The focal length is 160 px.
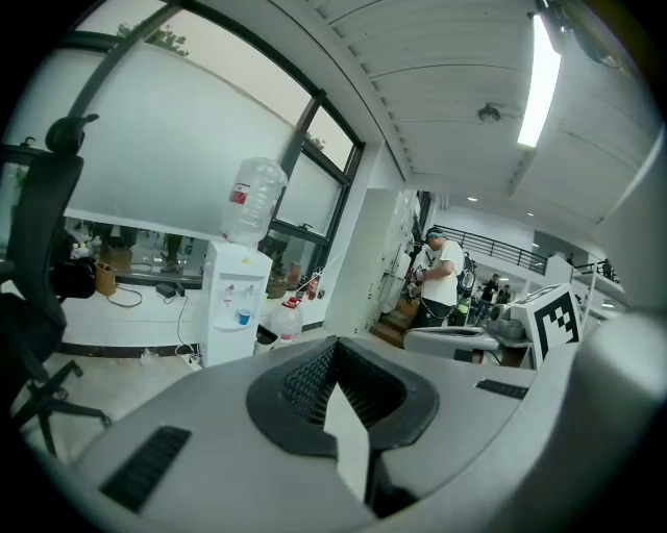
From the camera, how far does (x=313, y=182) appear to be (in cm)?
163.6

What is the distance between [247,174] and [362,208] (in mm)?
1446

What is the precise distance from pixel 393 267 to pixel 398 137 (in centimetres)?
199.7

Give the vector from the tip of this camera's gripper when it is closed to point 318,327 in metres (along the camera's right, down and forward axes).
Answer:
(-0.206, 0.754, 1.858)

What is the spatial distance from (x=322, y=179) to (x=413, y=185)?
200.6 cm

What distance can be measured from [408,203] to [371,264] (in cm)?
105.1

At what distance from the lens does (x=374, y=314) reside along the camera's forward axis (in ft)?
7.207

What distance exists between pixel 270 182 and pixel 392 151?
7.331 feet

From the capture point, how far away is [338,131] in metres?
1.675

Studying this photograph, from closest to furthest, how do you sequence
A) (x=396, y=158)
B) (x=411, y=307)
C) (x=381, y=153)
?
(x=381, y=153) < (x=396, y=158) < (x=411, y=307)

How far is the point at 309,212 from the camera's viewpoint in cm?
173.9

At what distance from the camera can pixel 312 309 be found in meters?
1.819

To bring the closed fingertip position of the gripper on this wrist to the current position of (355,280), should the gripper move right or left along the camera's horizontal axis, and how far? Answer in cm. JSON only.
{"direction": "right", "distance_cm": 25.0}

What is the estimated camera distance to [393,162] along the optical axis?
7.250 feet

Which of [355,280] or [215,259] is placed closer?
[215,259]

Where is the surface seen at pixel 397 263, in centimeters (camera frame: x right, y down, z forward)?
(94.2, -2.8, 222.0)

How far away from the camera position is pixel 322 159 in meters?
1.533

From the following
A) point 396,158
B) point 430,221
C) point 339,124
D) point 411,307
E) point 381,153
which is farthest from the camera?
point 430,221

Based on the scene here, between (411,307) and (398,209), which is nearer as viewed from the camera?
(398,209)

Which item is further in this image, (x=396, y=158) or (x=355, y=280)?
(x=396, y=158)

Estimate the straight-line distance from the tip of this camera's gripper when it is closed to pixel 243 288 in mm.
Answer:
856

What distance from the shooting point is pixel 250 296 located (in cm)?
83.9

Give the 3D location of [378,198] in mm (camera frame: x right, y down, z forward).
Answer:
(536, -802, 1741)

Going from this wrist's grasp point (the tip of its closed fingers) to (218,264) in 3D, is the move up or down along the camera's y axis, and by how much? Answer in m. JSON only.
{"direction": "up", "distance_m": 0.057}

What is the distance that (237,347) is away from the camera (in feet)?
2.692

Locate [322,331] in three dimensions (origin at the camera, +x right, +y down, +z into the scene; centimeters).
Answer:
(-14.0, 83.9, 190.8)

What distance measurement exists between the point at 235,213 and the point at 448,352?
35.46 inches
